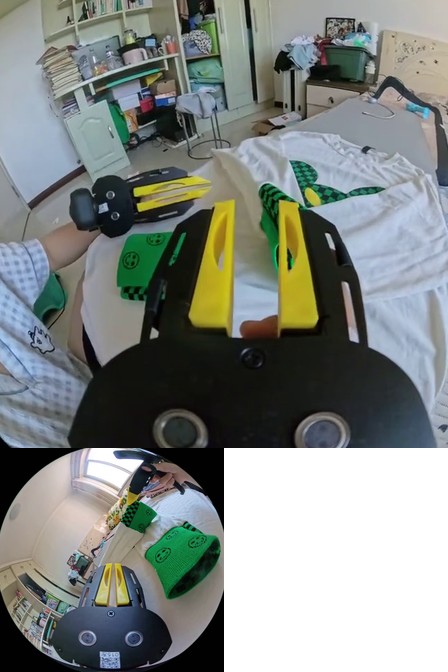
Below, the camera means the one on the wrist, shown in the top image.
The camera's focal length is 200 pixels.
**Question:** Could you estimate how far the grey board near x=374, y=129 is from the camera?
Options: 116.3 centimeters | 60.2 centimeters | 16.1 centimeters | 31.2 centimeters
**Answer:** 60.2 centimeters

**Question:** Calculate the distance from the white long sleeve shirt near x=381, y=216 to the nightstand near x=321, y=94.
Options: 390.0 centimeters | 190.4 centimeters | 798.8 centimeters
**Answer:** 190.4 centimeters

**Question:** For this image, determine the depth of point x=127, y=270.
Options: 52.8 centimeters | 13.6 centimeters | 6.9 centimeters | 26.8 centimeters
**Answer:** 26.8 centimeters

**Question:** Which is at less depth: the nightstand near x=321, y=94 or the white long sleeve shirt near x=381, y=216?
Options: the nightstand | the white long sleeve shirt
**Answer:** the white long sleeve shirt

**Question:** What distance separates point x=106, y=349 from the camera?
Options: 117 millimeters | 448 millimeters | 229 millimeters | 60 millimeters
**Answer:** 229 millimeters

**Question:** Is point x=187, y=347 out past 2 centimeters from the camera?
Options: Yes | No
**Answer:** Yes

